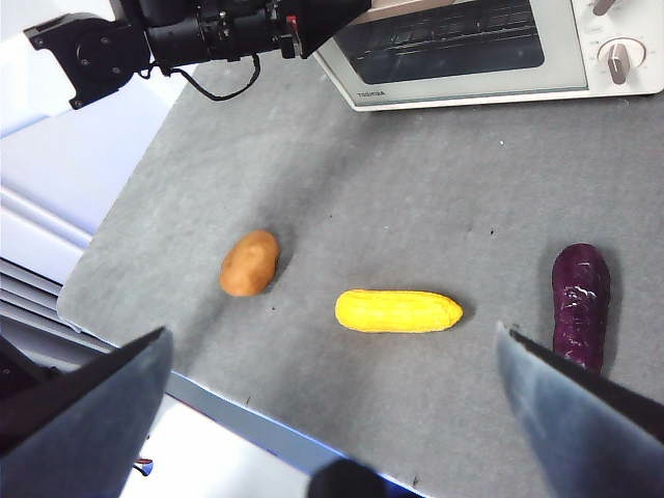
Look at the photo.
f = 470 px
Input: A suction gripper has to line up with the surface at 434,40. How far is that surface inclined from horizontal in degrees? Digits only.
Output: 90
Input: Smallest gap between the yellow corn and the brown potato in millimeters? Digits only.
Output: 131
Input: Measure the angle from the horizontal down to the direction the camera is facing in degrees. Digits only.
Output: 47
